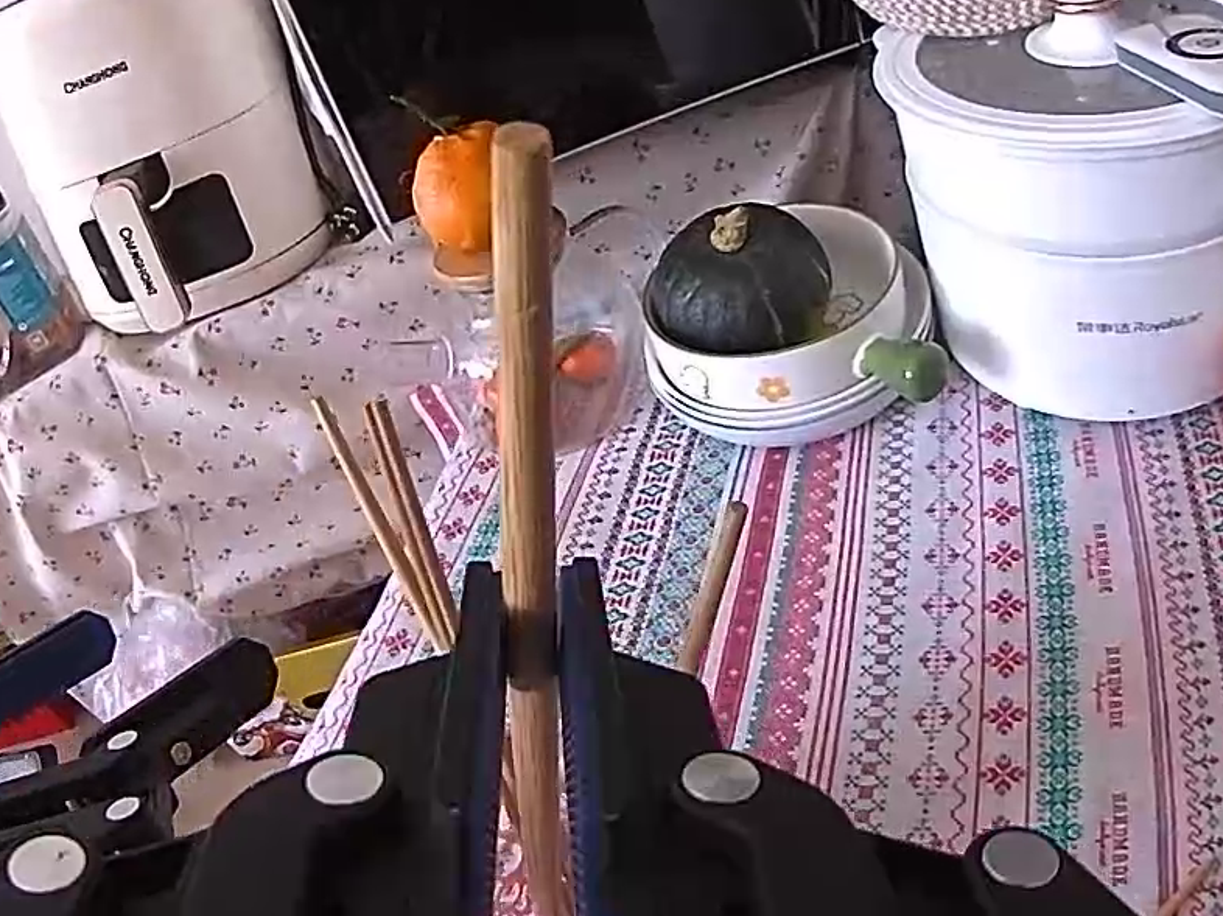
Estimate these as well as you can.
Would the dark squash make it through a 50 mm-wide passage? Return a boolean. False
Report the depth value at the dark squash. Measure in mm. 500 mm
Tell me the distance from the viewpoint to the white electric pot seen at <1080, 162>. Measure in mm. 351 mm
